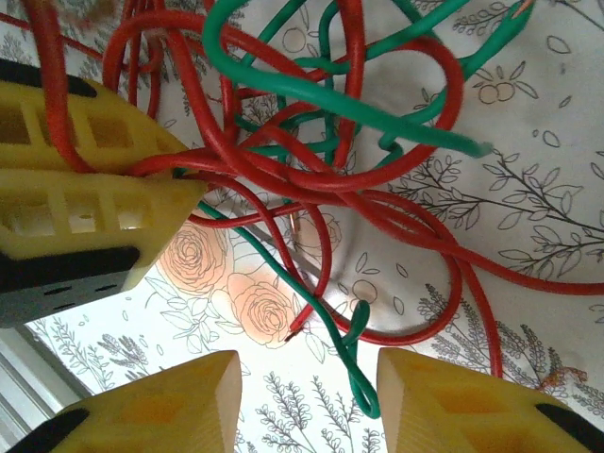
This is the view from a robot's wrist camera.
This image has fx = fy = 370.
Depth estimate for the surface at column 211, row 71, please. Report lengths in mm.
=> Approx. 136 mm
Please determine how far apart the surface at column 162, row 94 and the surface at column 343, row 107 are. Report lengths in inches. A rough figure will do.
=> Approx. 4 in
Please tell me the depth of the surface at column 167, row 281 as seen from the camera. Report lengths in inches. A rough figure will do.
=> Approx. 6 in
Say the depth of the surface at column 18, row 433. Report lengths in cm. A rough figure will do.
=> Approx. 24 cm
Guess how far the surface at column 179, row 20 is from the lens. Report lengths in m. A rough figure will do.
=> Approx. 0.07 m
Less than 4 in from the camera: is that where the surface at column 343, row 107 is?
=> Yes
